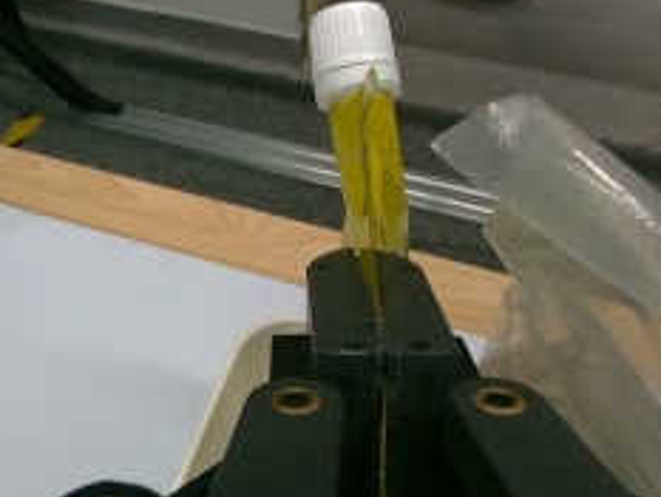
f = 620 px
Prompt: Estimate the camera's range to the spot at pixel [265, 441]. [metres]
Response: 0.065 m.

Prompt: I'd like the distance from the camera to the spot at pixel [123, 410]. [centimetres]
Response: 32.5 cm.

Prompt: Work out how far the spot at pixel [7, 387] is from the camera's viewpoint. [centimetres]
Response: 33.0 cm.

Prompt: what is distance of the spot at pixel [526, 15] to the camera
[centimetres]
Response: 162.2 cm.

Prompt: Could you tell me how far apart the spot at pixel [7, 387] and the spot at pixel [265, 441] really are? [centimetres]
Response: 32.1 cm.

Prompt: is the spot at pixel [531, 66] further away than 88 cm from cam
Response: Yep.

